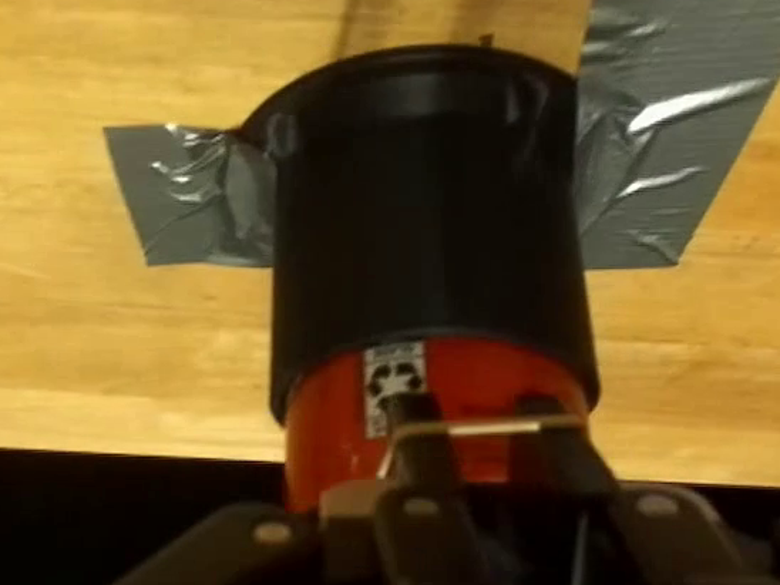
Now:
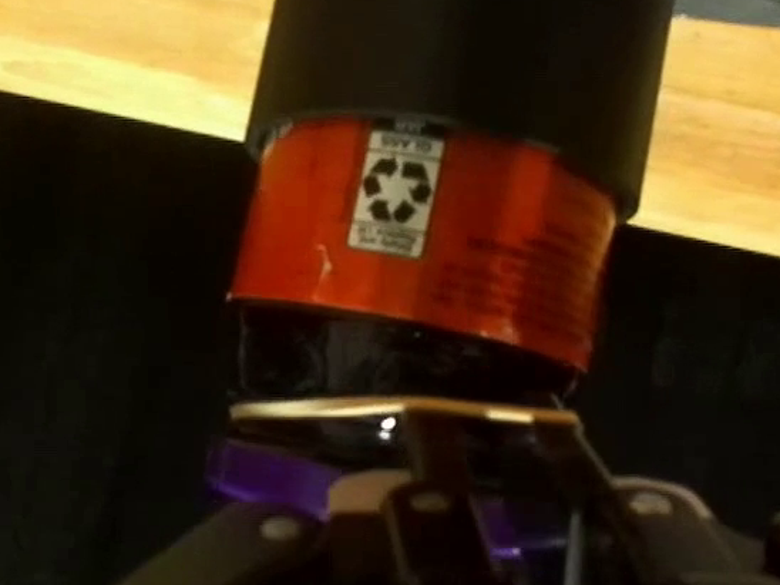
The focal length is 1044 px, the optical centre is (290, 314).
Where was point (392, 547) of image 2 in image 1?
on the gripper
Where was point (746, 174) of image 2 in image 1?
[637, 404]
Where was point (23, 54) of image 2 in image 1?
out of view
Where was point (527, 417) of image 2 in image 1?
on the gripper
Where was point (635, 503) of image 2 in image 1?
on the gripper
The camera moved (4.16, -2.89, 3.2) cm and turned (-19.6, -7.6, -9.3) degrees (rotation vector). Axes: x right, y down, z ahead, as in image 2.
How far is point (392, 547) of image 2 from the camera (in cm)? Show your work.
In image 1: it moves with the camera, so can't triangulate
Depth by eye ≈ 11.8 cm
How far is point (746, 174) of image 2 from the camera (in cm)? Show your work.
In image 1: (637, 404)
Lens distortion: small
Without the rotation = (637, 404) rotated by (19.6, 7.6, 9.3) degrees = (818, 109)
Shift in x = 818 − 746 = 72 px
Pixels from centre = 818 − 290 = 528 px
Depth = (focal length × move right − pixels from centre × move ahead) / shift = (1044 × 4.16 − 528 × 3.2) / 72 = (4343.04 − 1689.6) / 72 = 2653.44 / 72 = 36.9 cm
